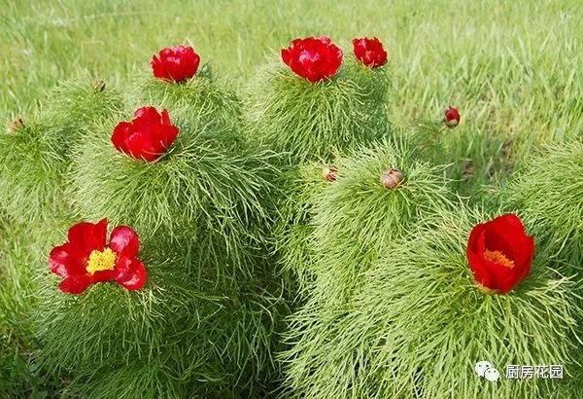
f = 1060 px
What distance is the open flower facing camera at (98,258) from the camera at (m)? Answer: The depth of the open flower facing camera at (98,258) is 0.893 meters.
